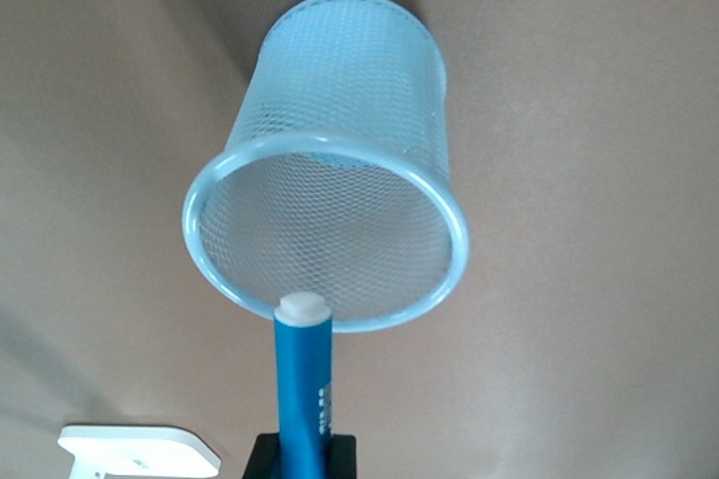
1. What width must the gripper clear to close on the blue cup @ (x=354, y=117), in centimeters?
About 7.6 cm.
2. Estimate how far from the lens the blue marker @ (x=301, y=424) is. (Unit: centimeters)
About 13.9 cm.
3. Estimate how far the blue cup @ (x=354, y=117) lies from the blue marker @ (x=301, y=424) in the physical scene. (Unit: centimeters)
About 8.3 cm.
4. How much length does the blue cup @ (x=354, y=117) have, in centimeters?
About 12.1 cm.
